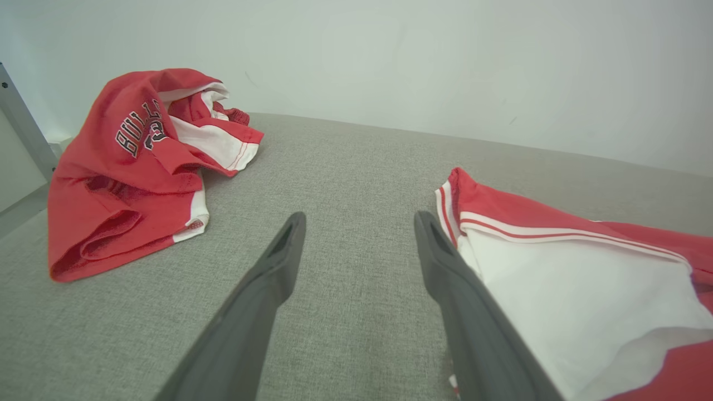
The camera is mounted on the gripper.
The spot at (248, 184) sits 27 centimeters from the camera.
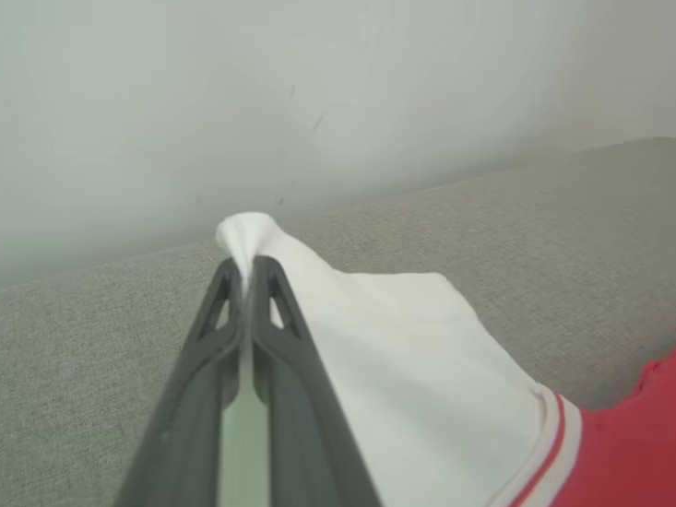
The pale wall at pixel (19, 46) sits 25 centimeters from the camera.
